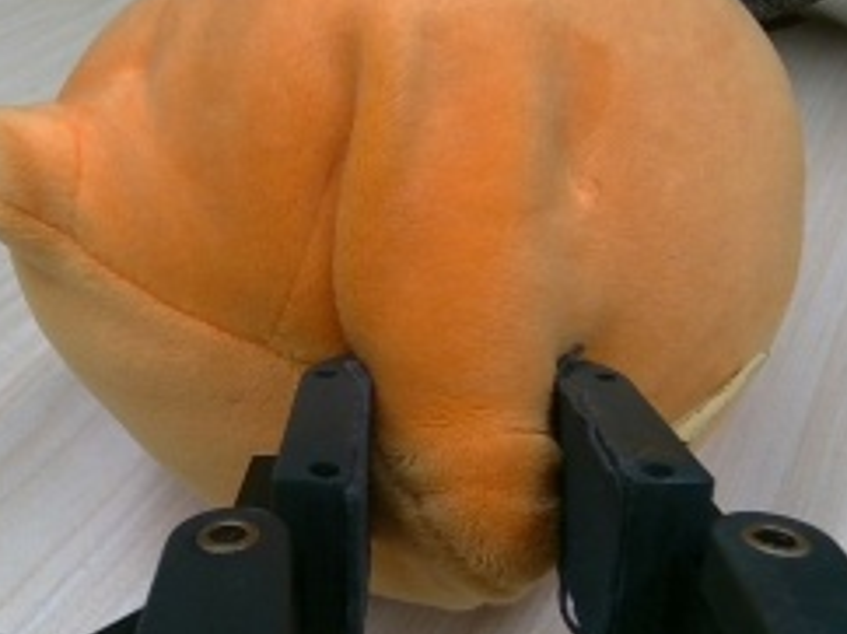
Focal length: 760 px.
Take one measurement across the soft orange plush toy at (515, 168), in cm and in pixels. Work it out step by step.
Real size ≈ 11.4 cm
Edge pixels: (133, 430), (743, 13)
Size in the image = sqrt((743 - 133)^2 + (430 - 13)^2) = 739 px
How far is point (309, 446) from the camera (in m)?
0.08
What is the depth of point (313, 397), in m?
0.09
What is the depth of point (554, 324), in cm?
9.5
